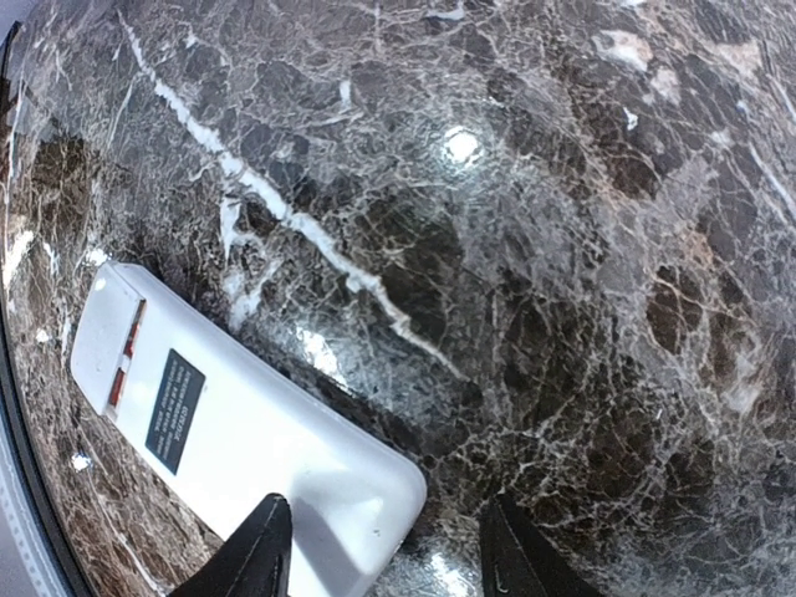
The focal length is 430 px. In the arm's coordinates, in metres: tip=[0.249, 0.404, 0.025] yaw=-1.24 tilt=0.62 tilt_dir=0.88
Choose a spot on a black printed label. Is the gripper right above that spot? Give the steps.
Black printed label: pixel (180, 384)
Going straight down, the gripper lands at: (387, 515)
Offset right in the picture ≈ -0.062 m
Offset up in the picture ≈ 0.029 m
Picture right, in the arm's axes = (cos(yaw), sin(yaw)) = (cos(-1.24), sin(-1.24)) = (0.325, -0.946)
Picture up, in the arm's axes = (-sin(yaw), cos(yaw)) = (0.946, 0.325)
Move = offset right · picture right + offset up · picture up = -0.062 · (0.325, -0.946) + 0.029 · (0.946, 0.325) = (0.007, 0.068) m
New position = tip + move = (0.249, 0.404) + (0.007, 0.068) = (0.256, 0.472) m
Length of the move = √(0.007² + 0.068²) = 0.068 m
Lined up (within 0.02 m)? 0.068 ≥ 0.02, so no
